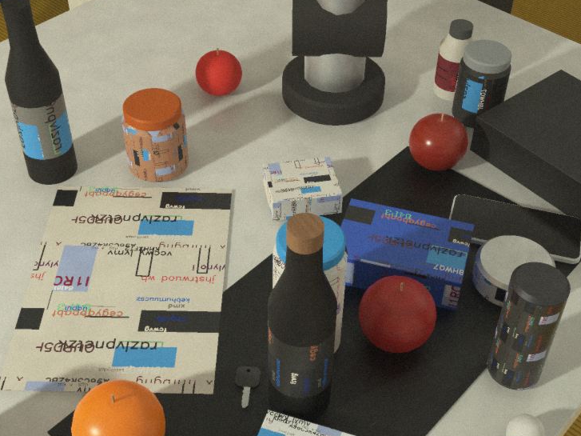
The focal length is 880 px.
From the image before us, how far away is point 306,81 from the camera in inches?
46.41

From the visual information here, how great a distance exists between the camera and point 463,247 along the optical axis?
0.942 meters

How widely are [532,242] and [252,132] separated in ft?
1.296

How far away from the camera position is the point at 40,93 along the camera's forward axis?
38.76 inches

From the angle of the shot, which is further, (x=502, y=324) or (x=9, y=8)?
(x=9, y=8)

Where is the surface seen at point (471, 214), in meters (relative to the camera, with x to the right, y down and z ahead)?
(0.213, -0.004, 1.031)

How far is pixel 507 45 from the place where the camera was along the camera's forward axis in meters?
1.314

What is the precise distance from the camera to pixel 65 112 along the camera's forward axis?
1.032 meters

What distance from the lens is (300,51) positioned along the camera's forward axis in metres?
1.113

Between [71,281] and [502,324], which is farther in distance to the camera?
[71,281]

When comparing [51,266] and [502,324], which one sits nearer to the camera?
[502,324]

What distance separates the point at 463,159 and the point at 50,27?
0.653 meters

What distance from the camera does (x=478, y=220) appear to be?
102.4cm

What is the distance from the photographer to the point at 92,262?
978mm

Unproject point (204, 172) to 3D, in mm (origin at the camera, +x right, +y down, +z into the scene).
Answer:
(-107, -57, 1095)

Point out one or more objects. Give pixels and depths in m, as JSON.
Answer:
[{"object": "bottle", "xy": [37, 98], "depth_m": 0.988}, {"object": "box", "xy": [558, 146], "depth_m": 1.055}, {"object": "phone", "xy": [521, 223], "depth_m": 1.021}]

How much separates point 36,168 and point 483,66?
1.845 feet

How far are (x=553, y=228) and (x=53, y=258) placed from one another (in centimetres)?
57.0
